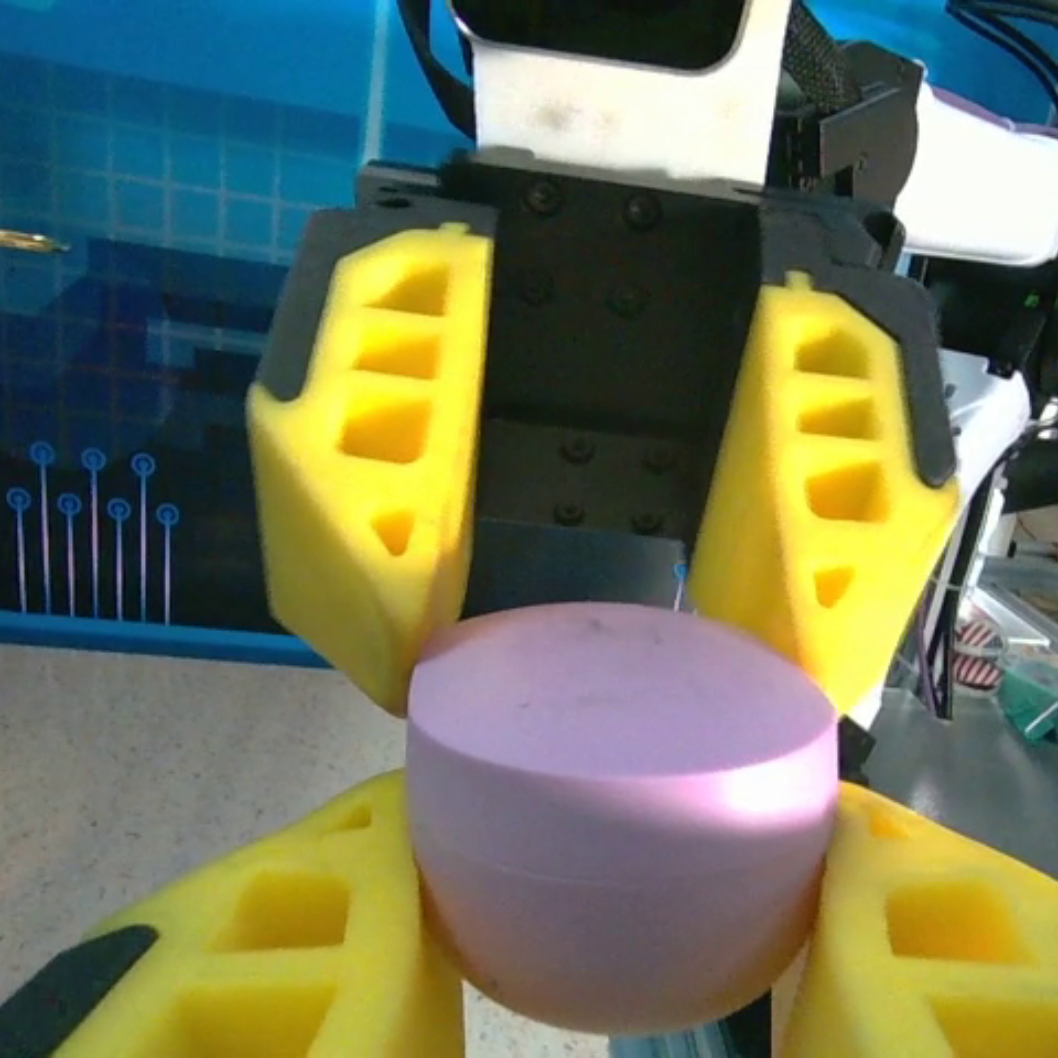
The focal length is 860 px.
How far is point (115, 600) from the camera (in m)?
0.699
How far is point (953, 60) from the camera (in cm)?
64.8
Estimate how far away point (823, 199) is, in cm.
15.5
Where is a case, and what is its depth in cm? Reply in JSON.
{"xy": [620, 827], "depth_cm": 6.3}
